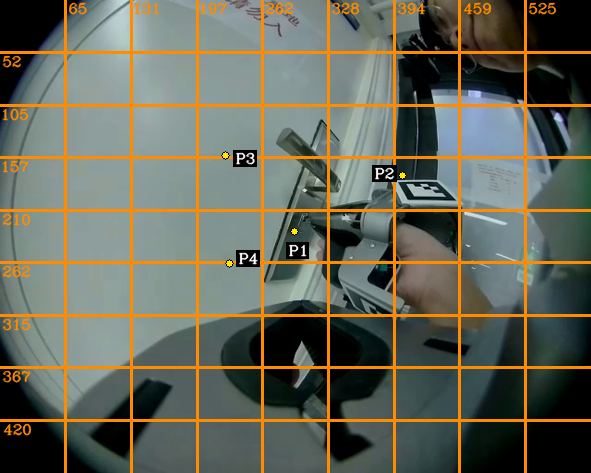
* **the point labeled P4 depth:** 190 millimetres
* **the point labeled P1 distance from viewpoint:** 245 millimetres
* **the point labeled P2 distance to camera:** 466 millimetres
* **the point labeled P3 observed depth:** 150 millimetres
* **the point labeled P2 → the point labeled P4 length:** 670 millimetres
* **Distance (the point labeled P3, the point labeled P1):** 159 millimetres
